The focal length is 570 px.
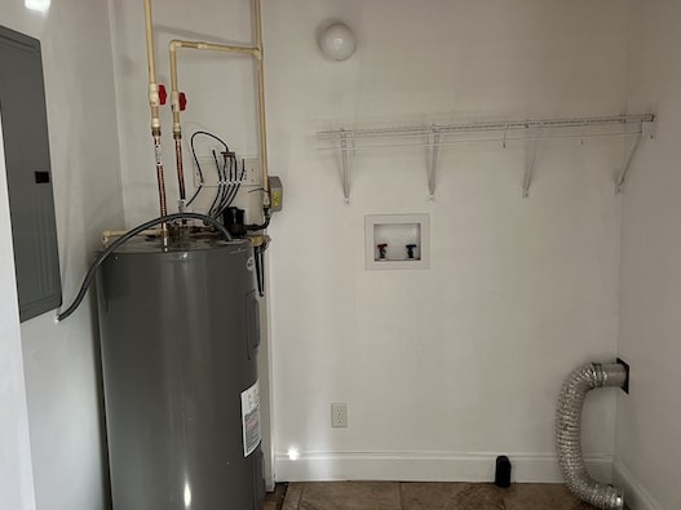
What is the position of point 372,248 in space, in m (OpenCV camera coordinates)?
(0.14, -0.03, 2.41)

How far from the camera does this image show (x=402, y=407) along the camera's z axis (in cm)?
250

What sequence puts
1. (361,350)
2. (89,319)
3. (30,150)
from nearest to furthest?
(30,150), (89,319), (361,350)

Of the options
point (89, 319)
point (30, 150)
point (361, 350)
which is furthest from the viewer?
point (361, 350)

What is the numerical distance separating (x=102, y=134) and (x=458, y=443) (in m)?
1.96

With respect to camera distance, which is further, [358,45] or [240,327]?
[358,45]

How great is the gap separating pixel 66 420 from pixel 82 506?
1.15 feet

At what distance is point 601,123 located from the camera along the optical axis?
2237 mm

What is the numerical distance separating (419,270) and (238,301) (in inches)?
34.4

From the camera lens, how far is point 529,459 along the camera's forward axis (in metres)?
2.50

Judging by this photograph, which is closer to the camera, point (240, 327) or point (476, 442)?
point (240, 327)

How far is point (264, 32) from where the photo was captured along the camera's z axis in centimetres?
230

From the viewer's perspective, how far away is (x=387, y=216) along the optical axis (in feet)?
7.84

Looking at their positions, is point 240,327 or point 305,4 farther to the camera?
point 305,4

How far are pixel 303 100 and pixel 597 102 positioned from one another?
1.18 metres

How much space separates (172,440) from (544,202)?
5.53ft

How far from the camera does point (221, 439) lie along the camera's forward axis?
6.14 feet

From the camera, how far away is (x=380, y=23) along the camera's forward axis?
229 centimetres

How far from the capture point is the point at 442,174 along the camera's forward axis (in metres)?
2.36

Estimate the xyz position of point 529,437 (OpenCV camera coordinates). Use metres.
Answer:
(0.81, 0.79, 2.50)

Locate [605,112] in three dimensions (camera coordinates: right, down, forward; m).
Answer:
(1.05, -0.57, 2.30)

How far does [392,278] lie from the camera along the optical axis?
2431mm

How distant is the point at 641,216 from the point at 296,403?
5.21 feet
